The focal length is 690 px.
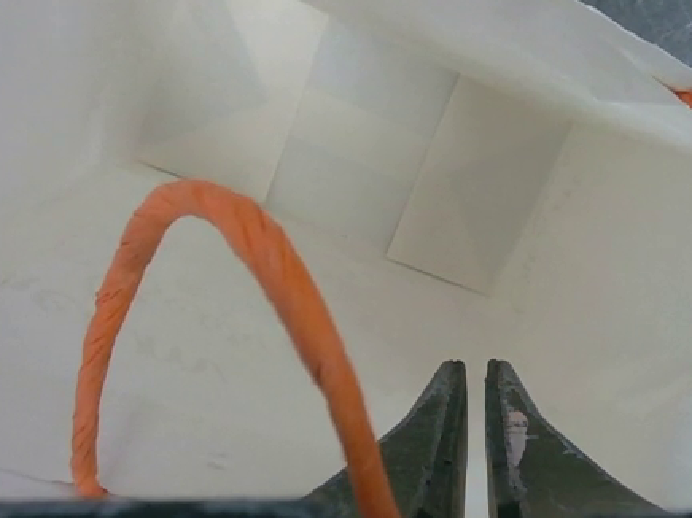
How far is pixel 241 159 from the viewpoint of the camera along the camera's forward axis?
1.254 ft

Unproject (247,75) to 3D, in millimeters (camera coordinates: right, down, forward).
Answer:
(-48, -93, 370)

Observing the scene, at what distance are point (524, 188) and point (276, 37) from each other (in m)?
0.152

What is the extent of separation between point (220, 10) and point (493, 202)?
170mm

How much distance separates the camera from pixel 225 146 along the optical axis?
0.380 m

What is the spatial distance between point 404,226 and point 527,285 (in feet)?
0.257

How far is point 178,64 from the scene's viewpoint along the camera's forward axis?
36.9cm

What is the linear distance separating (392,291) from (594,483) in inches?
12.06

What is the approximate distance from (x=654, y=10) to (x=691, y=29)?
0.024m

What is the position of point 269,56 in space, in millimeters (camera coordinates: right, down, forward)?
(-36, -102, 366)

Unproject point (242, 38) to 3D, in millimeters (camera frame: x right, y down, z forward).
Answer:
(-49, -110, 365)

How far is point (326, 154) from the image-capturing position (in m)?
0.379

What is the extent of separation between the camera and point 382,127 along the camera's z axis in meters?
0.374

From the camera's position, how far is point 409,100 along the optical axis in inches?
14.54

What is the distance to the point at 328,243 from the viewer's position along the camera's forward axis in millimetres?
391

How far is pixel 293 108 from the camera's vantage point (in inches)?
14.71

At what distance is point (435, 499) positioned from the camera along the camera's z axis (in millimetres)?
78

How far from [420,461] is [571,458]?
20 mm
